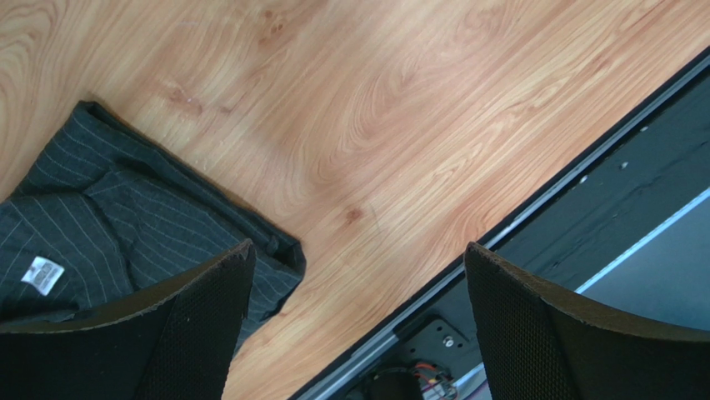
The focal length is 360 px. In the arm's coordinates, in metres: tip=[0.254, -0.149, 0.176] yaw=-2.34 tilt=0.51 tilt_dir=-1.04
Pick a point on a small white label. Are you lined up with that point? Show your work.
Small white label: pixel (42, 274)
Where the gripper would land: (330, 148)
Error right in the image: about -0.232 m
Error up in the image: about -0.090 m
Image right, in the arm's axes = (cos(yaw), sin(yaw)) = (cos(-2.34), sin(-2.34)) = (-0.696, -0.718)
Image up, in the arm's axes = (-sin(yaw), cos(yaw)) = (0.718, -0.696)
Move = error right * image right + error up * image up = -0.232 * (-0.696, -0.718) + (-0.090) * (0.718, -0.696) = (0.097, 0.229) m
Target = tip + move = (0.254, -0.149) + (0.097, 0.229) = (0.351, 0.080) m
Distance to move = sqrt(0.097^2 + 0.229^2) = 0.249 m
Lined up (within 0.02 m)? 0.249 >= 0.02, so no
